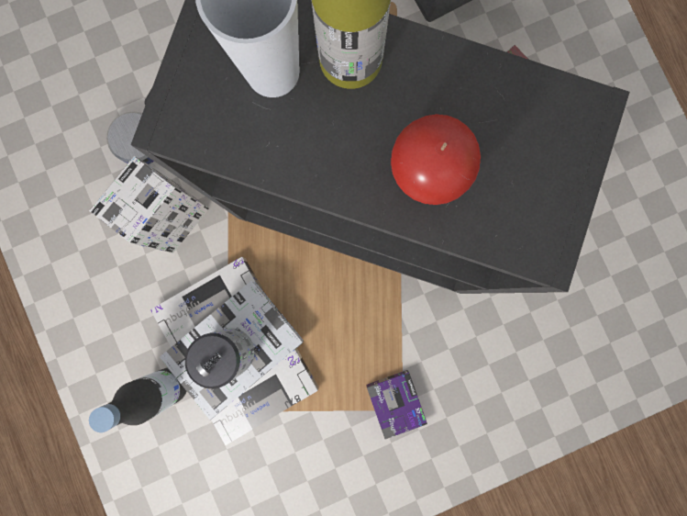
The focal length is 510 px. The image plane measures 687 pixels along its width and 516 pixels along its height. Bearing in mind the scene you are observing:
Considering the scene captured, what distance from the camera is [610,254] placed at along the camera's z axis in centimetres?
84.8

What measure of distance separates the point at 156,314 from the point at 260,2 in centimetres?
57.3

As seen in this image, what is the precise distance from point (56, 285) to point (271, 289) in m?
0.359

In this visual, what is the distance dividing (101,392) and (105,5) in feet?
2.164

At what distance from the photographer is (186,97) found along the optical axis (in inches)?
17.42

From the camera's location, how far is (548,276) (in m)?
0.427

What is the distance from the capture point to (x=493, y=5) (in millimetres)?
882

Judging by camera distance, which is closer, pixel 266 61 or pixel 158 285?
pixel 266 61

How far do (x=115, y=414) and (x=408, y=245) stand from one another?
41.0 cm

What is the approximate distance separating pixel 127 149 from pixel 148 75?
5.64 inches

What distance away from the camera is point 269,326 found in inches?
31.11

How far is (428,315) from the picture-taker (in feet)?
2.771

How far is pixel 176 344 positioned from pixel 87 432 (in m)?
0.226

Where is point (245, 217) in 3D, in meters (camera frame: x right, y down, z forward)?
(-0.161, -0.067, 0.841)

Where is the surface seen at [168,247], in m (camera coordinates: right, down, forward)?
(-0.280, -0.017, 0.820)

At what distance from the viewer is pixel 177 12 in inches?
34.98

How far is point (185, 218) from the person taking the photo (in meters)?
0.803

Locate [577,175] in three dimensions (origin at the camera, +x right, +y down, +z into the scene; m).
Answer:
(0.200, -0.070, 0.433)

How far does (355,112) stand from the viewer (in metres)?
0.440
